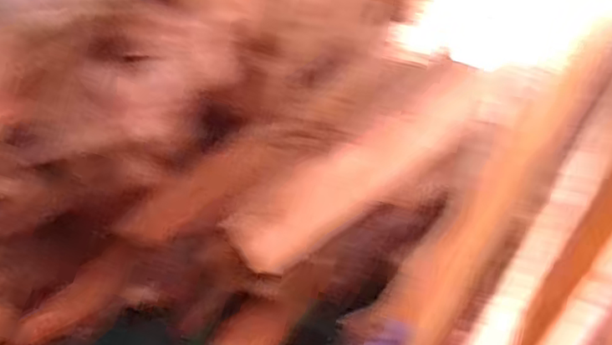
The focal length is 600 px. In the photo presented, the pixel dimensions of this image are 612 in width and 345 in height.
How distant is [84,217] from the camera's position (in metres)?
0.737

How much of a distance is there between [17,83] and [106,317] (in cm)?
33.6

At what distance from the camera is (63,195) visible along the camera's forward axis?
2.305ft

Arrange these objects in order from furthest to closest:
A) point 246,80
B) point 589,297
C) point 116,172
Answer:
point 246,80 > point 116,172 > point 589,297

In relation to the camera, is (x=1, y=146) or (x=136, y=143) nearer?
(x=1, y=146)

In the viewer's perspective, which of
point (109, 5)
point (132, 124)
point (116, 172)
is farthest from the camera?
point (116, 172)

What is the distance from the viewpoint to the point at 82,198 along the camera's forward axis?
72.8cm

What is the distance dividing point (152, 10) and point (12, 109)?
0.516ft

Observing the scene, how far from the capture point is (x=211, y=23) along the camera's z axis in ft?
2.091

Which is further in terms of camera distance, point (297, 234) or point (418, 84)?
point (418, 84)

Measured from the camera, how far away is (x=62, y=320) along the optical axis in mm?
705

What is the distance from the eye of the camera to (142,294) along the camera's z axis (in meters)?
0.718

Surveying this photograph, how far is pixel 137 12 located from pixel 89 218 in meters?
0.300

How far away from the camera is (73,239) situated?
0.734 metres

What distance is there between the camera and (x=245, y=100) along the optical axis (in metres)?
0.853

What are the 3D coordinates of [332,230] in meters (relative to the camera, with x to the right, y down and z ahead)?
(0.031, 0.067, 0.693)

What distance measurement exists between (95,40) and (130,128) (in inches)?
5.47

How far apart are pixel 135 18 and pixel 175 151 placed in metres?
0.217

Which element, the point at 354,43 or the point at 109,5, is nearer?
the point at 109,5

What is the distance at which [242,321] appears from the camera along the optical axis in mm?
719

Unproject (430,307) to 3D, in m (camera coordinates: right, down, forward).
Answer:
(0.081, 0.088, 0.390)

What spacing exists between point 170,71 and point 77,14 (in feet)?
0.450

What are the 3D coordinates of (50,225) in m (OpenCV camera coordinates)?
(-0.300, 0.062, 0.701)
